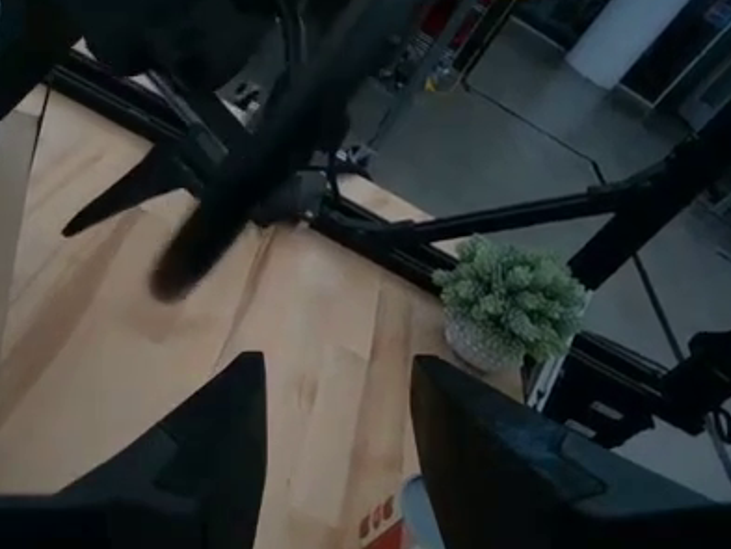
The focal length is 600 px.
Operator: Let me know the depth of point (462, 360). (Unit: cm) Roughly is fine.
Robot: 70 cm
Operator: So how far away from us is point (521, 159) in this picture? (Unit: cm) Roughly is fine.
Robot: 429 cm
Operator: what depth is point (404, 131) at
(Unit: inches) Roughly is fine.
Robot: 142 in
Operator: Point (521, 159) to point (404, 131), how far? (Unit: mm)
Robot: 1079 mm
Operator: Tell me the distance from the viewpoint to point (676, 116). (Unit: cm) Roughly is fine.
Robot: 630 cm
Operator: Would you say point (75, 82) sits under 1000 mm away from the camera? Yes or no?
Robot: Yes
